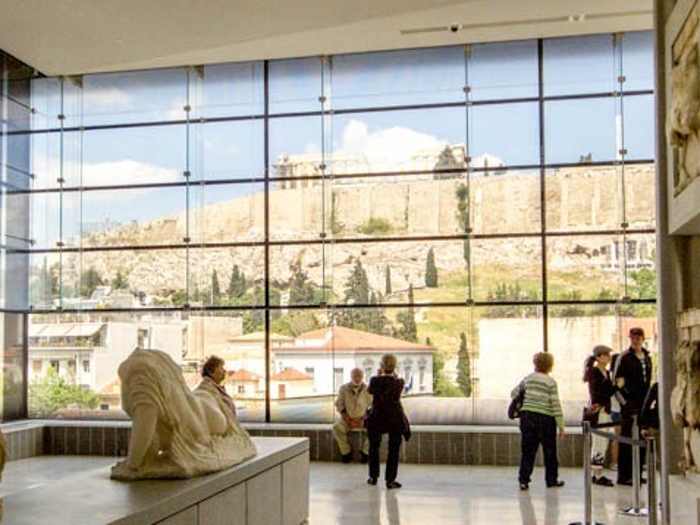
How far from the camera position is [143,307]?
15.6 metres

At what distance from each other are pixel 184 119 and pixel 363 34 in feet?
12.3

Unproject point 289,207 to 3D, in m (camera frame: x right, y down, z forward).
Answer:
(-1.11, -0.97, 15.36)

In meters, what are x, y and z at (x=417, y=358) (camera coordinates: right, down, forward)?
(1.15, 1.69, 14.88)

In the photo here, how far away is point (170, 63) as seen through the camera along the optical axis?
1584cm

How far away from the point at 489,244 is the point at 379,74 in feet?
11.9

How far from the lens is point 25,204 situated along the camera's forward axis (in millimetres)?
14732

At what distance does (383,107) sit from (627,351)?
6560mm

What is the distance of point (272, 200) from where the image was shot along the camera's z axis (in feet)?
50.6

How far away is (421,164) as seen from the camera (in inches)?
598

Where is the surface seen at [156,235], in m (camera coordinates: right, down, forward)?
(-3.62, -0.50, 15.67)

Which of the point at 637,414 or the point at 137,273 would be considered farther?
the point at 137,273

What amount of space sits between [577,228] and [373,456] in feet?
18.6

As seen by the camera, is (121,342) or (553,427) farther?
(121,342)

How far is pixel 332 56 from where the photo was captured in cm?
1559

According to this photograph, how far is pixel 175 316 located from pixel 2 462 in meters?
11.9

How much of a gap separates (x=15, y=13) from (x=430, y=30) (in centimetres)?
648

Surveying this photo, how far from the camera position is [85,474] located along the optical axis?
568cm

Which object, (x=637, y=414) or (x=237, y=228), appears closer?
(x=637, y=414)

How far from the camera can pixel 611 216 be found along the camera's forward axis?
1450cm

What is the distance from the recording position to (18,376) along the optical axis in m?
14.6
